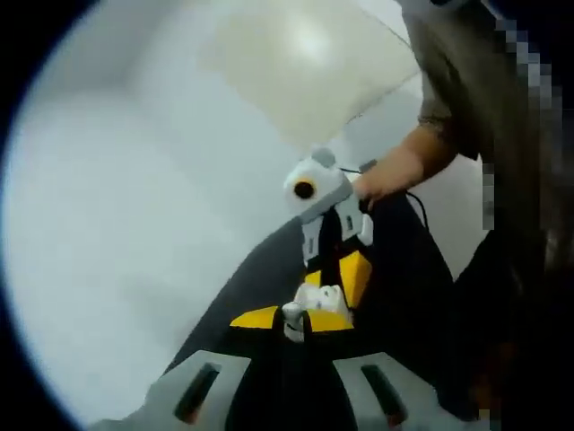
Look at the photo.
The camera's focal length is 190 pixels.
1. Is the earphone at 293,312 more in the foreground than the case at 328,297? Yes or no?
Yes.
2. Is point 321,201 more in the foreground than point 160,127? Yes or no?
Yes.
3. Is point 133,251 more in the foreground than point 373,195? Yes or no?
No.
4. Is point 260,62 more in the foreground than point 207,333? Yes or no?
No.
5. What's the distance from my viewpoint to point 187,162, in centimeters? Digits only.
79.4
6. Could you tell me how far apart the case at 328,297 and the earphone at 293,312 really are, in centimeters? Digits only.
4.4
